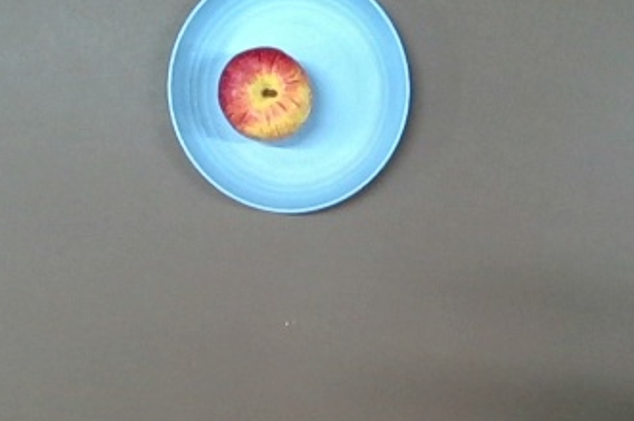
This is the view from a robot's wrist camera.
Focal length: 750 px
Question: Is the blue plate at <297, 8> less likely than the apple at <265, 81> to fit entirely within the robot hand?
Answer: yes

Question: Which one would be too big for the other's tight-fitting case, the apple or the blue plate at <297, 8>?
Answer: the blue plate

